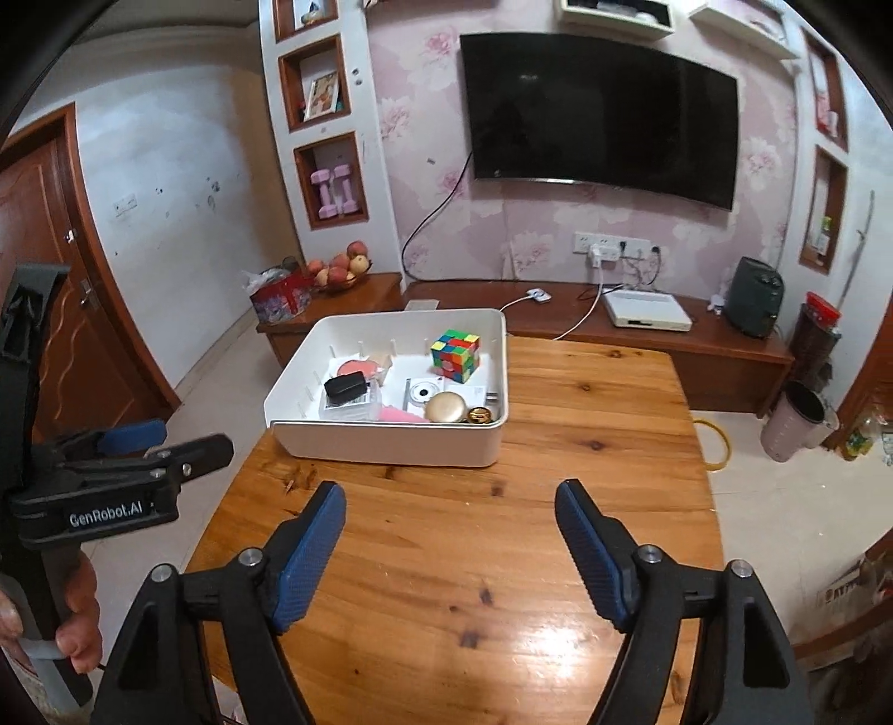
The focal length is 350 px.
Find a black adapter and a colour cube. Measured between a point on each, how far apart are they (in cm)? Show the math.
Black adapter: pixel (346, 388), depth: about 46.2 cm
Colour cube: pixel (456, 356), depth: about 49.8 cm
Offset across the image: about 15.9 cm
Depth offset = 49.8 - 46.2 = 3.6 cm
Total distance = sqrt(offset across the image^2 + depth offset^2) = sqrt(15.9^2 + 3.6^2) = 16.3 cm
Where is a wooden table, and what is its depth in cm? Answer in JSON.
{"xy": [480, 547], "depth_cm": 34.0}
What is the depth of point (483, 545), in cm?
34.1
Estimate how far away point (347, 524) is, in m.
0.370
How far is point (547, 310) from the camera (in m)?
1.221
